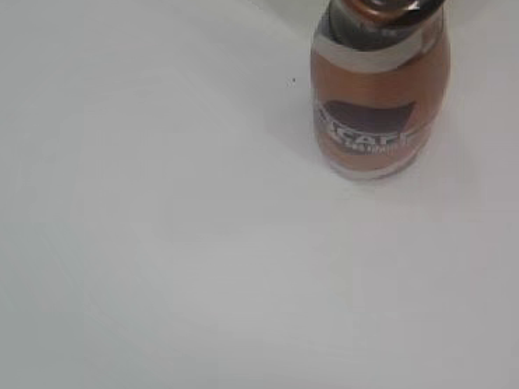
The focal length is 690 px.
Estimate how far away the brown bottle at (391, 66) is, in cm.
26.5
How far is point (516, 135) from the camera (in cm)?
35.3
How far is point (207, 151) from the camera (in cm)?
34.7
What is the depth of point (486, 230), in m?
0.345
